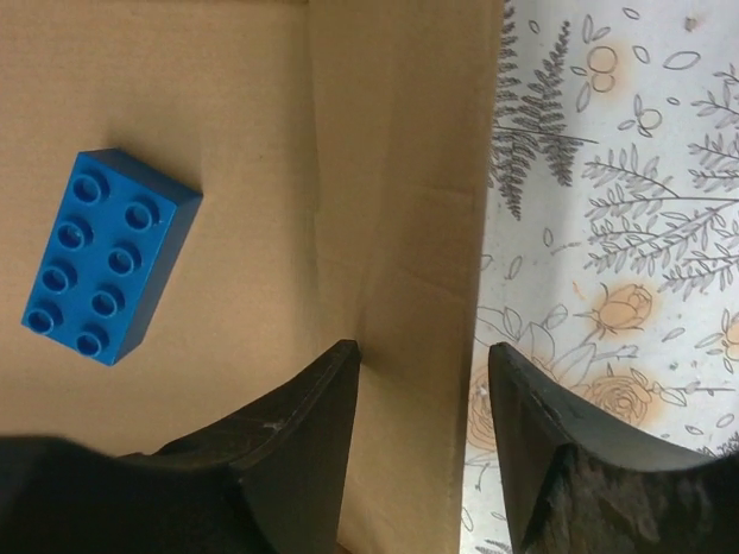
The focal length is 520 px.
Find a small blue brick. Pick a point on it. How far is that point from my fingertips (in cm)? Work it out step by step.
Where the fingertips would meet: pixel (422, 354), depth ≈ 14.9 cm
Small blue brick: pixel (128, 208), depth ≈ 15.2 cm
Forward = object depth - fingertip depth = 15.2 - 14.9 = 0.3 cm
Right of the fingertips ≈ -8.7 cm
Down from the fingertips ≈ -4.3 cm
Total distance = √(forward² + right² + down²) = √(0.3² + (-8.7)² + (-4.3)²) = 9.7 cm
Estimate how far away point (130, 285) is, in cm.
16.1
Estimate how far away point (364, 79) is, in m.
0.132
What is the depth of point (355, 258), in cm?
15.2
